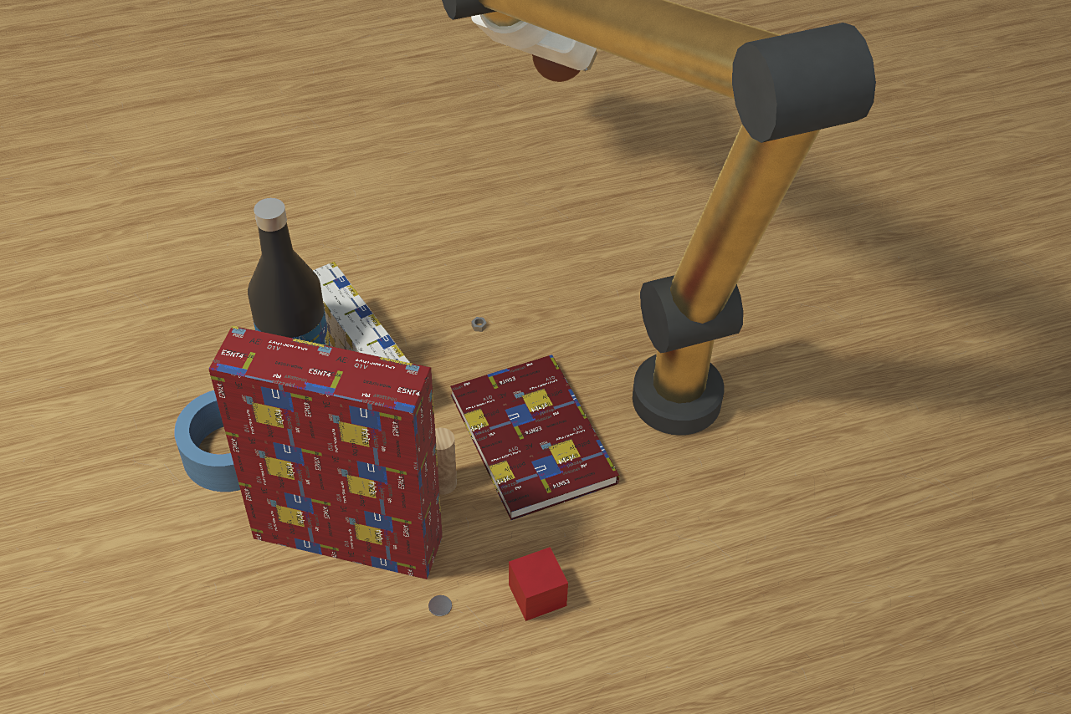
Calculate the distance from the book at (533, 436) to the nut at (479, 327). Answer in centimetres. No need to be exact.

18 cm

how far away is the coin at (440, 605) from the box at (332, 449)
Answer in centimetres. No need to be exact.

23 cm

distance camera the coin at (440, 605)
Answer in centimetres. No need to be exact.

137 cm

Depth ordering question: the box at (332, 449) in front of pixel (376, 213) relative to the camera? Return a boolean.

True

